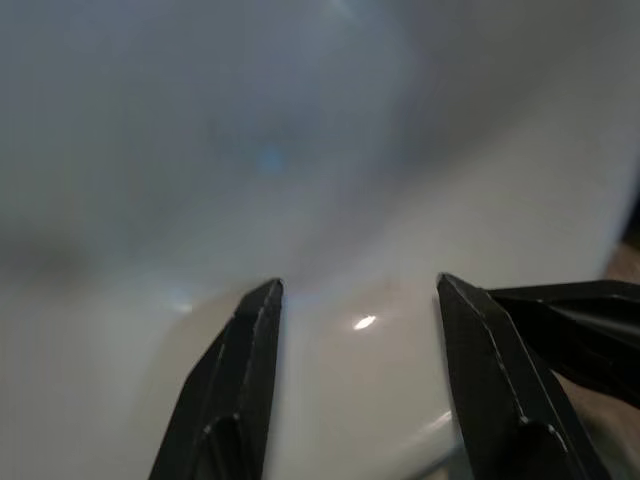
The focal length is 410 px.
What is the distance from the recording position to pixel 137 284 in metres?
0.111

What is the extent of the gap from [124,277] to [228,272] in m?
0.028

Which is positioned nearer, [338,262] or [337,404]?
[337,404]

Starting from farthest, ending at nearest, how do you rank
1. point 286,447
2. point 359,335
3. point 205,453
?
point 359,335
point 286,447
point 205,453

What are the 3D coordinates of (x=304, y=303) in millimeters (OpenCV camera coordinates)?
(-6, 18, 119)

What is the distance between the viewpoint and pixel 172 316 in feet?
0.372

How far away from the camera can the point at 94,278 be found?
0.107 meters

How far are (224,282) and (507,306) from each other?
7.8 centimetres

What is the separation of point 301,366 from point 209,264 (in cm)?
4.0

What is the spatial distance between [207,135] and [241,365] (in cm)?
6.6

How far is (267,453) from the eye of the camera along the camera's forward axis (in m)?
0.093

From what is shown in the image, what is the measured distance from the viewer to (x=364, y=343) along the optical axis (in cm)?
11.4

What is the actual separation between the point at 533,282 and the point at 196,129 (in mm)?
98

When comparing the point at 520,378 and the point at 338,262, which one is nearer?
the point at 520,378

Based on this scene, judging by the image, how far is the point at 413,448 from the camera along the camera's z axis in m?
0.091

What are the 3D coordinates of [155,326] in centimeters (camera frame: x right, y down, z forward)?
(-4.6, 2.3, 11.0)

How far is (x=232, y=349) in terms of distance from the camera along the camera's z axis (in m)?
0.076

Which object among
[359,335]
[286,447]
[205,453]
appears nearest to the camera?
[205,453]

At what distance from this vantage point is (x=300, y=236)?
0.126 metres

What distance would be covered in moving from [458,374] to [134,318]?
0.082 m

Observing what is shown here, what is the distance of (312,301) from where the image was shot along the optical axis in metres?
0.119

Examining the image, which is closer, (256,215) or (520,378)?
(520,378)

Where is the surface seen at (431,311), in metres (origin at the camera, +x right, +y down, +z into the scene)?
(0.030, 0.020, 0.117)
